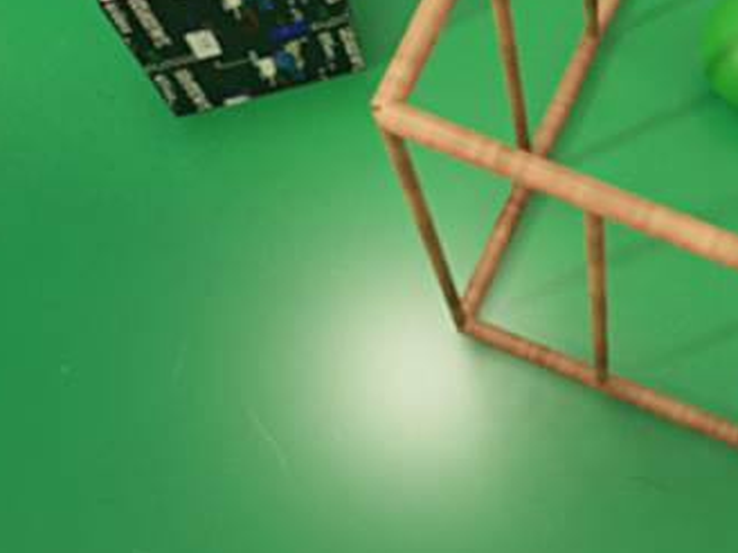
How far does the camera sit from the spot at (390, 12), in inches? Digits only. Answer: 22.0
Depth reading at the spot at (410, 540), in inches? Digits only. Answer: 20.1
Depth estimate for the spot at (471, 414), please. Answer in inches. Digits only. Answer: 20.4
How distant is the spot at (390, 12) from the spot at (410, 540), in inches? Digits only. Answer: 6.9
